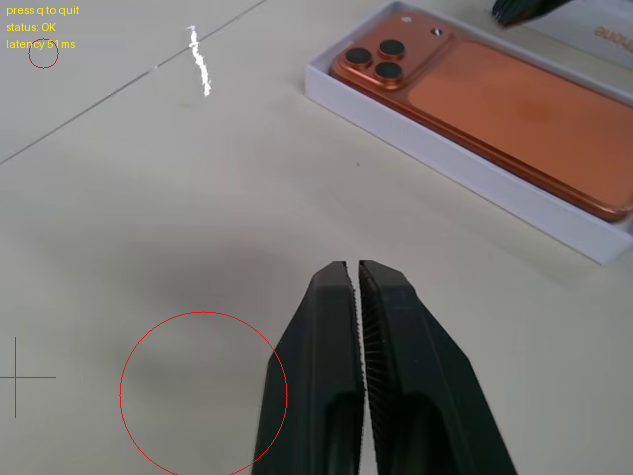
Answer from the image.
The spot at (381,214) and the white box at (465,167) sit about 49 mm from each other.
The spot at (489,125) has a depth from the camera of 190 mm.
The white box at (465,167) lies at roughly 196 mm from the camera.
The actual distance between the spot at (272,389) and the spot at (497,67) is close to 220 mm.
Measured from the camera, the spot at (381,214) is 195 mm away.
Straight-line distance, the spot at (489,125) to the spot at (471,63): 49 mm.
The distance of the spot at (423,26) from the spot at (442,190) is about 104 mm.
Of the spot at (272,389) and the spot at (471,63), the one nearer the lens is the spot at (272,389).
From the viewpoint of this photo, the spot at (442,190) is 203 mm away.
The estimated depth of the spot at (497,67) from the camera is 213 mm.
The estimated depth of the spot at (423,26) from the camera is 229 mm.
